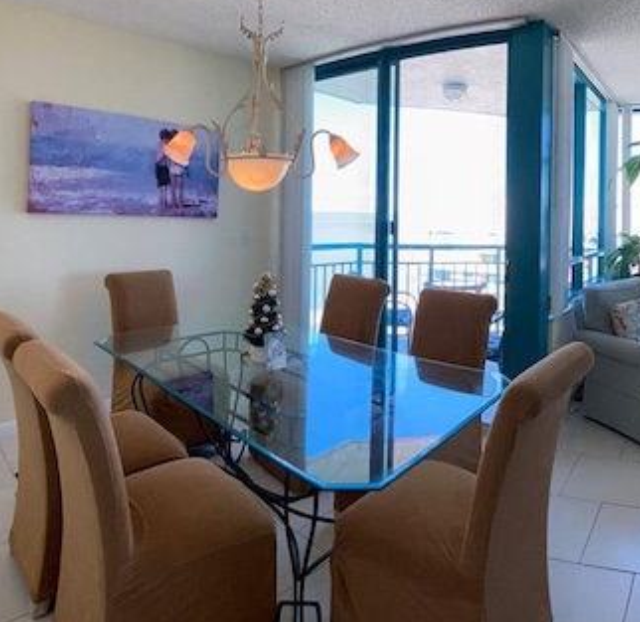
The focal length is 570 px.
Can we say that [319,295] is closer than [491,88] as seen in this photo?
No

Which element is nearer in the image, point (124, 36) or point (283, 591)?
point (283, 591)

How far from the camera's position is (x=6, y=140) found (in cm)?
350

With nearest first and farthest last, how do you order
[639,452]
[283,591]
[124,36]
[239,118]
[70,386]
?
[70,386]
[283,591]
[639,452]
[124,36]
[239,118]

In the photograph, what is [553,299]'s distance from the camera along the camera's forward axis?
3.37m

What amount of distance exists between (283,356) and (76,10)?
2.42 meters

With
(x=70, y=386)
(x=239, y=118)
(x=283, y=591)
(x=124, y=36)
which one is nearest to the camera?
(x=70, y=386)

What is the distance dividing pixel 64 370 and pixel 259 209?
10.8 ft

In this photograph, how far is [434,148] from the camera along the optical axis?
12.6 ft

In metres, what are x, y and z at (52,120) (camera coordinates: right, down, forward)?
(-1.53, -1.16, 3.56)

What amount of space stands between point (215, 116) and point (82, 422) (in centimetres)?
325

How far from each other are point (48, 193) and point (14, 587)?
2.13 meters

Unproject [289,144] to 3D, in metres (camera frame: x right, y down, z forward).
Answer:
(-0.23, -1.41, 4.67)

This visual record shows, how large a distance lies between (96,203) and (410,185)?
2.01 metres

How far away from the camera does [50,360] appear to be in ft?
5.07

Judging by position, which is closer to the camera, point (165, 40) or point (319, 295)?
point (165, 40)

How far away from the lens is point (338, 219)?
441cm

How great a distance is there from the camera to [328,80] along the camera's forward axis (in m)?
4.29

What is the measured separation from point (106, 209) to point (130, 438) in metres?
1.97

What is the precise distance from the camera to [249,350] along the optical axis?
281cm

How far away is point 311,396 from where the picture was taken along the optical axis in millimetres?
2228

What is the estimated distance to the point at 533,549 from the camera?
1.64 metres

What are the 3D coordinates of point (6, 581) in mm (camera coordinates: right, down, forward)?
(-1028, 883, 2416)
